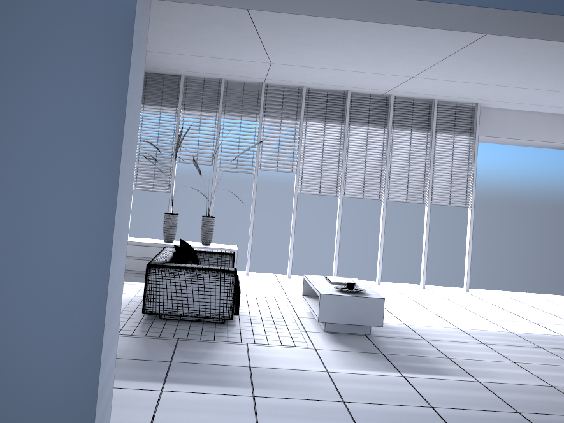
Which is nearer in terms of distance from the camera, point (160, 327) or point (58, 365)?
point (58, 365)

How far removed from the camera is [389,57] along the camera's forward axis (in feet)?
21.7

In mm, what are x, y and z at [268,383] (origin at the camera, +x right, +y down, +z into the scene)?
(-97, 1209, 4127)

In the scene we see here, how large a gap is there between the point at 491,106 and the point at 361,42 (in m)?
4.23

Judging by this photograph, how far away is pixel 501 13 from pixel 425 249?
7016 mm

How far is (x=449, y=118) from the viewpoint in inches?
364

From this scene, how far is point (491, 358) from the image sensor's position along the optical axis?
5362 mm

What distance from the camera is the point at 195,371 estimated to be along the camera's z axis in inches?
166

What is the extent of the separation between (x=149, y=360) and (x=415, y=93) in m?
6.14

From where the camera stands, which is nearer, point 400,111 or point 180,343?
point 180,343

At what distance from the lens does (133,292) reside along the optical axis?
6796 millimetres

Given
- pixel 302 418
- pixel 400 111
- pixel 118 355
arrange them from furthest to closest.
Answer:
pixel 400 111 → pixel 118 355 → pixel 302 418

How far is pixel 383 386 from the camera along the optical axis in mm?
4298

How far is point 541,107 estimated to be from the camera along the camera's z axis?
9.11 m

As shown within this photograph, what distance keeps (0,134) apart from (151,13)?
3.42 meters

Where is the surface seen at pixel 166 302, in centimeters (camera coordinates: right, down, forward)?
(-111, 88, 550)

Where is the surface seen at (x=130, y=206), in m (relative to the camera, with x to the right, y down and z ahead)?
(-0.70, -0.03, 2.57)

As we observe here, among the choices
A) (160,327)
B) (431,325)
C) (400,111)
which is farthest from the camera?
(400,111)

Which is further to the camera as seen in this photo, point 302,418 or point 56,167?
point 302,418

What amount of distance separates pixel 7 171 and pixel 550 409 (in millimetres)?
3849

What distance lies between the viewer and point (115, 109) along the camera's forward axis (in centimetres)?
257

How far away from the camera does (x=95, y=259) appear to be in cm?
260

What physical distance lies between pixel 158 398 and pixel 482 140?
819 centimetres
